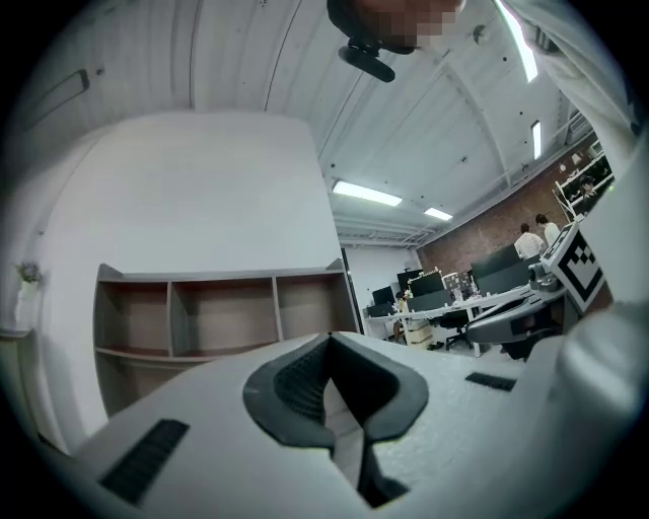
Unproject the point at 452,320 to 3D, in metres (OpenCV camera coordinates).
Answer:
(2.215, 1.120, 2.132)

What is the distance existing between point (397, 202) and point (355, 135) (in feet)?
4.14

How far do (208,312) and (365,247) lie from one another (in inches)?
192.30

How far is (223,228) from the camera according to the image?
56.4cm

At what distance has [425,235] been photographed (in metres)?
5.23

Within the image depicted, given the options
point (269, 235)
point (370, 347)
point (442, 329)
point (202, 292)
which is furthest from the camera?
point (442, 329)

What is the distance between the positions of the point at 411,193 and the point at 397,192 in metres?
0.39

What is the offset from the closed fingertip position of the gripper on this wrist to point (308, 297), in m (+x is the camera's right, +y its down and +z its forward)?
(-0.082, 0.111, 0.501)

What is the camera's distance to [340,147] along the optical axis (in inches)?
67.93

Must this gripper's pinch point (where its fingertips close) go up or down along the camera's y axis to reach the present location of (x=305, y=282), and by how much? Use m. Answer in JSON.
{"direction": "down", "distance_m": 0.046}

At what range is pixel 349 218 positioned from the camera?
10.371 feet

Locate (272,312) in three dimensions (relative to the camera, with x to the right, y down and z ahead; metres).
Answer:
(-0.203, 0.206, 0.532)

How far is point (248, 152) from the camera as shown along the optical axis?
2.566 feet

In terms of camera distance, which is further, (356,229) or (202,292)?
(356,229)

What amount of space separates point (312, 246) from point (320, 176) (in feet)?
1.78

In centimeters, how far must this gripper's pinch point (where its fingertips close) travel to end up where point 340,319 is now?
52.5

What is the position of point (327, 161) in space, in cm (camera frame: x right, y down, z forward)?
(0.1, -132.3, 190.8)

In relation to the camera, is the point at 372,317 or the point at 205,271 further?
the point at 372,317

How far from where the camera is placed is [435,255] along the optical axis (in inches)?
205.52

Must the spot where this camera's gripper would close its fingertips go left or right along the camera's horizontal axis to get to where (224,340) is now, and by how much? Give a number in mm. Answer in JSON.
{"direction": "left", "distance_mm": 356}

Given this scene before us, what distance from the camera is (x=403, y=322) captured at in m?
2.73

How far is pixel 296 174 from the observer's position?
862 millimetres

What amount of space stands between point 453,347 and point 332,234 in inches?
122.42

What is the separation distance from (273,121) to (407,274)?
4.91 metres

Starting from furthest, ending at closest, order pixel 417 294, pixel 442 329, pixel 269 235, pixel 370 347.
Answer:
1. pixel 442 329
2. pixel 417 294
3. pixel 269 235
4. pixel 370 347

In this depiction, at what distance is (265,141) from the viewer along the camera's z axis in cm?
88.4
